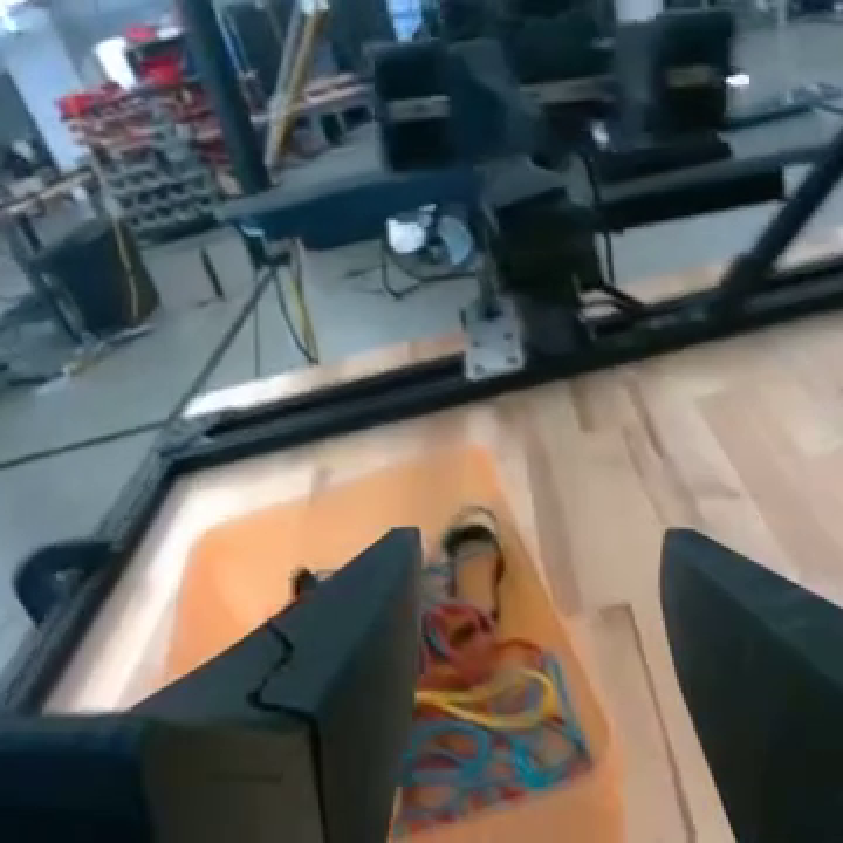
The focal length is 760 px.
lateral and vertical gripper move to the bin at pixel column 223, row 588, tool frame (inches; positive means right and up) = (-6.5, -7.7)
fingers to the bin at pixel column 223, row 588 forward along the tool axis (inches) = 12.1
